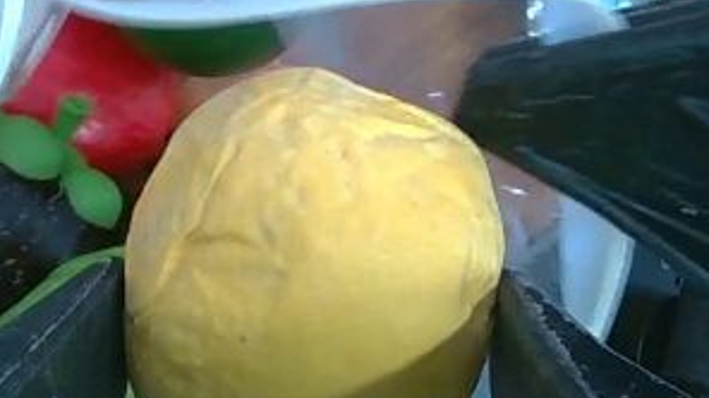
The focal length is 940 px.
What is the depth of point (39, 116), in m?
0.248
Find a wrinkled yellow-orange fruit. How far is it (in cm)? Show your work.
Pixel: (314, 272)
Endpoints: (129, 239), (489, 319)
Size in the image = √((489 - 129)² + (319 - 239)²) = 369 px
Real size ≈ 5.0 cm
Depth = focal length · real size / size in the image = 940 · 5.0 / 369 = 12.7 cm
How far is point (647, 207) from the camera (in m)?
0.149
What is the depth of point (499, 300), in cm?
12.8
